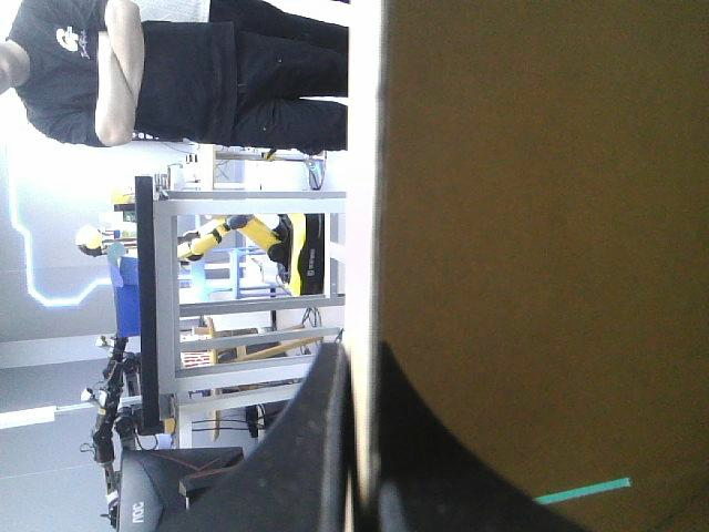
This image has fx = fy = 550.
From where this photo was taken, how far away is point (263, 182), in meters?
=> 3.722
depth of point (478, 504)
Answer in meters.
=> 0.062
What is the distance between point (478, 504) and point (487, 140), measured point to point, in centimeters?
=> 11.6
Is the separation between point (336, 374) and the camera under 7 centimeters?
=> no
